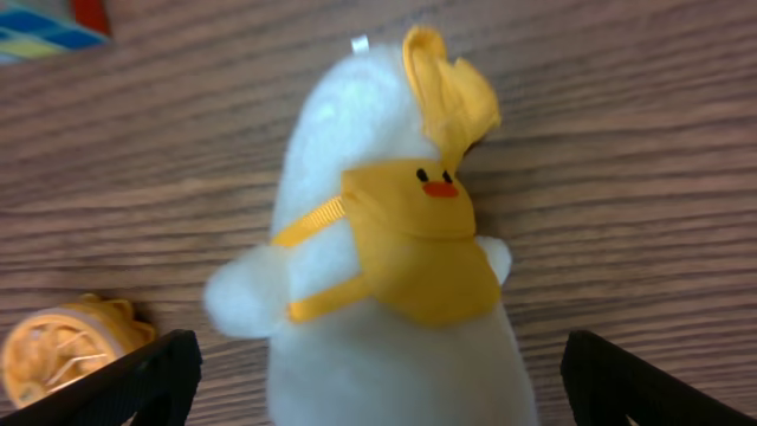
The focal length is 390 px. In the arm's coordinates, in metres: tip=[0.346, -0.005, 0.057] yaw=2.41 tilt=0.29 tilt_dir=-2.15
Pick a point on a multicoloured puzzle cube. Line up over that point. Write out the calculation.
Multicoloured puzzle cube: at (49, 27)
Going straight down, the gripper lands at: (374, 352)
Error right in the image ~ -0.116 m
Error up in the image ~ 0.092 m
Image right, in the arm's axes = (cos(yaw), sin(yaw)) = (cos(2.41), sin(2.41)) = (-0.744, 0.668)
Image up, in the arm's axes = (-sin(yaw), cos(yaw)) = (-0.668, -0.744)
Move = error right * image right + error up * image up = -0.116 * (-0.744, 0.668) + 0.092 * (-0.668, -0.744) = (0.025, -0.146) m
Target = tip + move = (0.346, -0.005) + (0.025, -0.146) = (0.371, -0.151) m
Distance to move = sqrt(0.025**2 + (-0.146)**2) = 0.148 m
Lined up to begin with (within 0.02 m)? 0.148 >= 0.02, so no
